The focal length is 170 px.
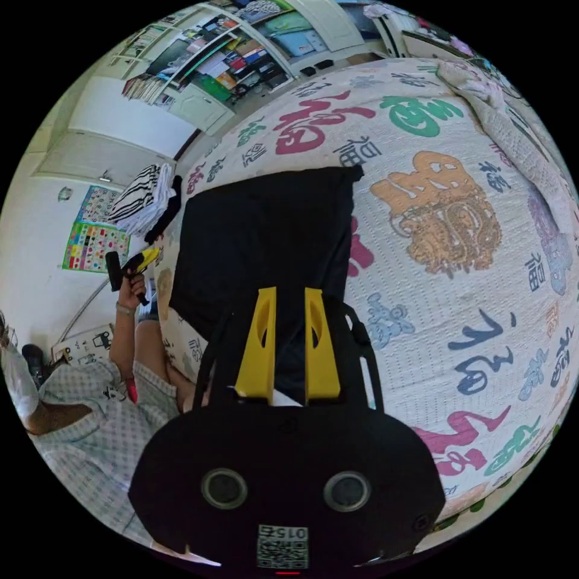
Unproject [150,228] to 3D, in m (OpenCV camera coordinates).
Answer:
(-0.537, -0.246, 0.492)

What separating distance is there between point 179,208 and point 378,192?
579 mm

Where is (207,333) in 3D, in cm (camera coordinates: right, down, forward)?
(-17.8, 8.9, 33.3)

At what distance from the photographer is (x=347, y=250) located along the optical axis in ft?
0.64

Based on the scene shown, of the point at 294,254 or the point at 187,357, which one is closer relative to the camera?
the point at 294,254

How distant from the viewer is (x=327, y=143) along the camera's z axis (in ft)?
0.69

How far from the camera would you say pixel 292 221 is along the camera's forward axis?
230 millimetres

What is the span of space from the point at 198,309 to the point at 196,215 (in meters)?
0.23

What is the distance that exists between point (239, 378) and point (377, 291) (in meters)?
0.17

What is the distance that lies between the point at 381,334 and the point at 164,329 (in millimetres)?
632

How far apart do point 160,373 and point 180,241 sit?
1.467 feet

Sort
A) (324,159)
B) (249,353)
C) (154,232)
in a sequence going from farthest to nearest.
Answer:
(154,232) > (324,159) > (249,353)

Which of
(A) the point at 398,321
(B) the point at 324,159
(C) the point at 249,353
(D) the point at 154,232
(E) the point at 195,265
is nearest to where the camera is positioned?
(C) the point at 249,353

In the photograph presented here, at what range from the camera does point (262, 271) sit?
10.12 inches

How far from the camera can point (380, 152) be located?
6.79 inches

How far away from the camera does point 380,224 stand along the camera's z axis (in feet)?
0.59

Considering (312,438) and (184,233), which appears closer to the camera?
(312,438)

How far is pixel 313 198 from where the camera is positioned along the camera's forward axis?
0.698 feet

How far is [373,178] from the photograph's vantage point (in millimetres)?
181

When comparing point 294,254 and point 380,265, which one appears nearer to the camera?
point 380,265

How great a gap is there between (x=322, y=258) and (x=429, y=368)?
0.612 feet

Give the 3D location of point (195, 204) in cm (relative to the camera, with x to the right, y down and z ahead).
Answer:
(-24.7, -22.8, 36.8)

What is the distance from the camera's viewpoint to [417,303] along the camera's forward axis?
157mm
